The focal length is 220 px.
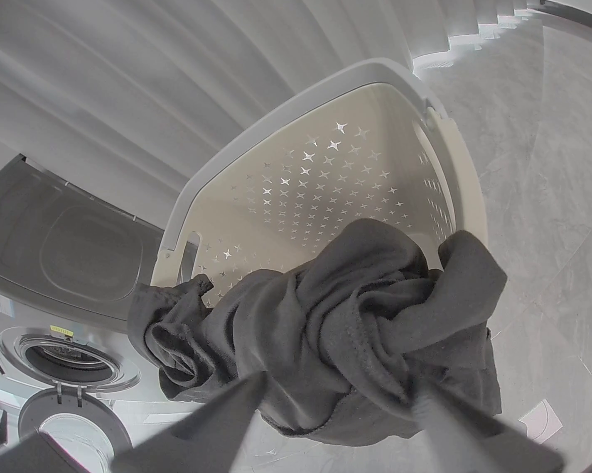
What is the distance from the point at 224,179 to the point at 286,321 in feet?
1.028

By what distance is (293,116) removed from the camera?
9.76 inches

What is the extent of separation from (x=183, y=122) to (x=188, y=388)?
0.713 m

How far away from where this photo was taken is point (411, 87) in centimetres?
12.0

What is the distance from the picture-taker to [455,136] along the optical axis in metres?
0.082

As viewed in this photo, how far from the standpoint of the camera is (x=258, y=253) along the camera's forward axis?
1.467 ft

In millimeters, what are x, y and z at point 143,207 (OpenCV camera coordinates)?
(-502, -105, 654)

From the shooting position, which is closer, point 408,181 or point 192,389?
point 192,389

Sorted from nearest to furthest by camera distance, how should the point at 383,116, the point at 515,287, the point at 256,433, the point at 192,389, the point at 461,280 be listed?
the point at 461,280 < the point at 192,389 < the point at 383,116 < the point at 515,287 < the point at 256,433

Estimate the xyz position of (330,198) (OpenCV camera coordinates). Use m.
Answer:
(0.058, -0.065, 0.364)

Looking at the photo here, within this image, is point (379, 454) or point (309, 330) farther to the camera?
point (379, 454)

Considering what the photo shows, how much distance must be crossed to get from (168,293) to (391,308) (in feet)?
0.869

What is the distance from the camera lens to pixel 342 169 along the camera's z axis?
11.99 inches

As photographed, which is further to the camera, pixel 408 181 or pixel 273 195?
pixel 273 195

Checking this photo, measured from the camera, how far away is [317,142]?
0.894 ft

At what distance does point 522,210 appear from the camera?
11.03 inches

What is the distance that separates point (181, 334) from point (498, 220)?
1.721 feet

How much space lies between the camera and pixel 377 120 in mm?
223

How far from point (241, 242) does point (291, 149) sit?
0.677 ft

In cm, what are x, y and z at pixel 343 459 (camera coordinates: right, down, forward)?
(7.5, 45.1, 29.3)

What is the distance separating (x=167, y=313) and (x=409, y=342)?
0.259 meters

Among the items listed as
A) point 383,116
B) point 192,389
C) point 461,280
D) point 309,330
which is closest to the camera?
point 461,280

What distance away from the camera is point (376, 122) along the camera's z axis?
227mm
